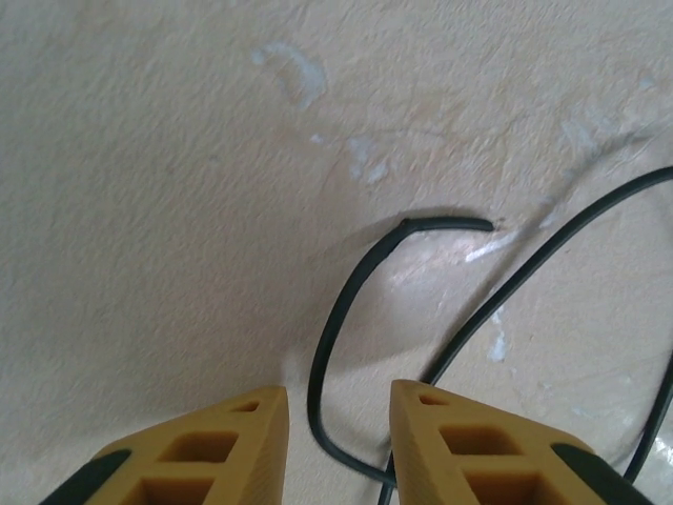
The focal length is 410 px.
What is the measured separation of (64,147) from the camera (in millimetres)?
74

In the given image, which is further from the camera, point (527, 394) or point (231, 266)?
point (527, 394)

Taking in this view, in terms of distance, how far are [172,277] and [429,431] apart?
0.06 meters

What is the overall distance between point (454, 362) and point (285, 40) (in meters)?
0.09

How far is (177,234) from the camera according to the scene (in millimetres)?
84

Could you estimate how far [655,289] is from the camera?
0.12m

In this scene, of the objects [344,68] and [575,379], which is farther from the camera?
[575,379]

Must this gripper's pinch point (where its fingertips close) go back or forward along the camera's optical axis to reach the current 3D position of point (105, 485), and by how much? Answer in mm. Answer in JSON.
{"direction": "back", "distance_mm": 37}

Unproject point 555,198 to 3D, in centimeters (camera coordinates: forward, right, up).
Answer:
(10.1, 5.6, 1.3)

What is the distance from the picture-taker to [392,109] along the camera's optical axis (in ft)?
0.28

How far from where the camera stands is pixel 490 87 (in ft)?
0.29

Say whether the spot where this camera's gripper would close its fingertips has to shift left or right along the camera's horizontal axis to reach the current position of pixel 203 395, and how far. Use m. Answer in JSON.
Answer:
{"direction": "left", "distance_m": 0.032}

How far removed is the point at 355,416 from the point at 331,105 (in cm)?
7.9

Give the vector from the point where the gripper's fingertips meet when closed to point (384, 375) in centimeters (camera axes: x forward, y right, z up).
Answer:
(1.4, 1.3, 0.1)

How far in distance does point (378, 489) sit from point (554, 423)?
0.197ft

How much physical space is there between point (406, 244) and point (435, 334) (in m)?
0.03

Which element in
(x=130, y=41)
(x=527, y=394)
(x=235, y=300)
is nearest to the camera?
(x=130, y=41)

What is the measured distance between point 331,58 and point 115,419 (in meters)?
0.09

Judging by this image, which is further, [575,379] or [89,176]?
[575,379]

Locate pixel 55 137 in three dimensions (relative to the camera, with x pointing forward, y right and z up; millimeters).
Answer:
(73, -50, 20)

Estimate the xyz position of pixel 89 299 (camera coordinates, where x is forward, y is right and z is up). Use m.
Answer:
(0.084, -0.050, -0.010)

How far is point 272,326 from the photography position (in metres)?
0.10

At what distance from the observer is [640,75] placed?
9.5 cm

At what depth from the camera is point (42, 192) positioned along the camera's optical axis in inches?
2.98

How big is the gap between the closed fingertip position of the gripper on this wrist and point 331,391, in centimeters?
1.2

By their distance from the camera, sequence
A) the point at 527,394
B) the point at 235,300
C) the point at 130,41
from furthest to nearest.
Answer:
the point at 527,394, the point at 235,300, the point at 130,41

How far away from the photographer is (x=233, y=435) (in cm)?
7.1
